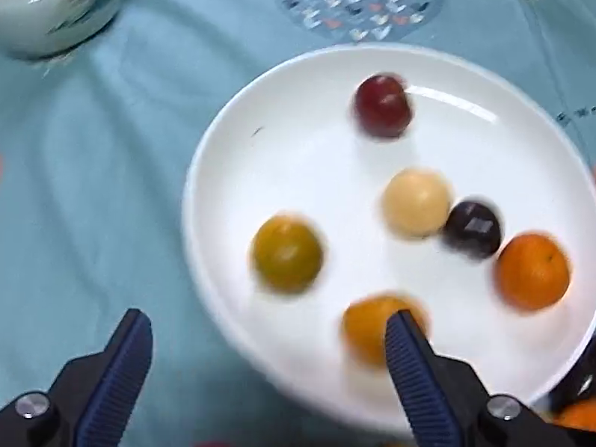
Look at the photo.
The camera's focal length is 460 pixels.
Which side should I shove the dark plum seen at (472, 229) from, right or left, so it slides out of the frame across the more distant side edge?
Right
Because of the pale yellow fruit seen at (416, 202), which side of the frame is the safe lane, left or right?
Left
